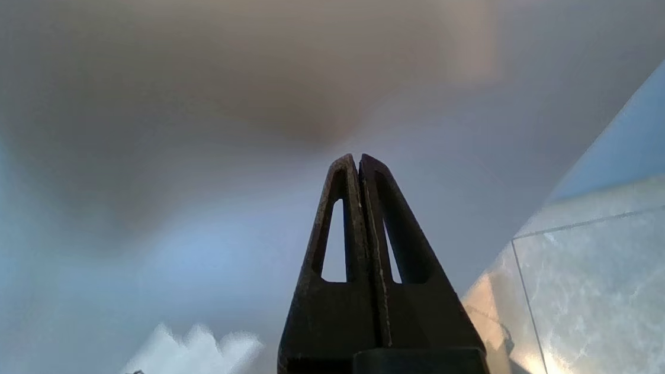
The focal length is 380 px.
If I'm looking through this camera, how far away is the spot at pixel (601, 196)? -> 96.0 cm.
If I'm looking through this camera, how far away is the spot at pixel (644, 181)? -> 88.8 cm.
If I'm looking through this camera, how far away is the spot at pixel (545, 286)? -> 99.8 cm.
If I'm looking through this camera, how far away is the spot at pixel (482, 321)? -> 106.2 cm.
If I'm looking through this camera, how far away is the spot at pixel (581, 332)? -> 92.6 cm.
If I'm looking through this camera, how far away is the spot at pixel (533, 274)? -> 102.2 cm.
